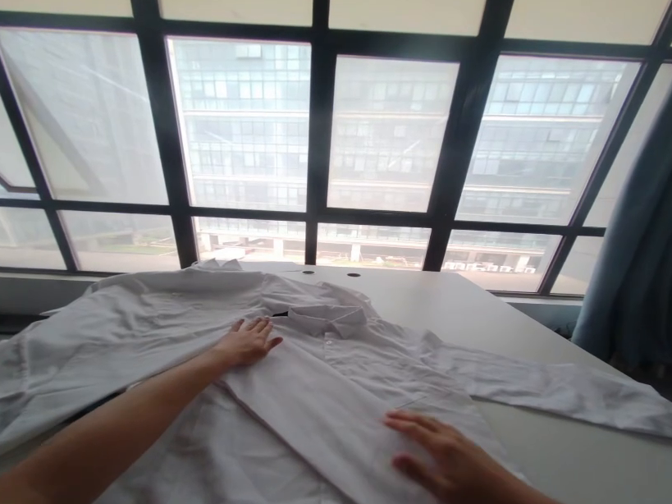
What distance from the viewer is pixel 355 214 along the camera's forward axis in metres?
1.592

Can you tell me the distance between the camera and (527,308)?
1.820 metres

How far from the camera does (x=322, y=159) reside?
1.532 metres

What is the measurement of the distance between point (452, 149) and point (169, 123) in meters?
1.542

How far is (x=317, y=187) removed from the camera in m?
1.564

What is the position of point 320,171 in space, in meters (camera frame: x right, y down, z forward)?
(-0.089, -0.596, 1.551)

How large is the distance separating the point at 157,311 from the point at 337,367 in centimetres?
47.3

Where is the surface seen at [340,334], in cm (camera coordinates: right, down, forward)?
(0.9, 24.7, 57.1)

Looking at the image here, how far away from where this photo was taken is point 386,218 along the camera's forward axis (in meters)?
1.640

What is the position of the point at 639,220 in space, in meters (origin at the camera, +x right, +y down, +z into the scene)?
(1.669, -0.227, 1.461)

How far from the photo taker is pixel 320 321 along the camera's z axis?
60.4 cm

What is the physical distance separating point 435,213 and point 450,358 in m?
1.335

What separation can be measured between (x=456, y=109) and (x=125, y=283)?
73.21 inches

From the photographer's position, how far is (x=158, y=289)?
718 mm

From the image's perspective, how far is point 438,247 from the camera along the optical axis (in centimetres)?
172.5

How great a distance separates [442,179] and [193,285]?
1.475m

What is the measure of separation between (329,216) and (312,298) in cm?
98.0

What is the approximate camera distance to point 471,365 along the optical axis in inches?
19.15
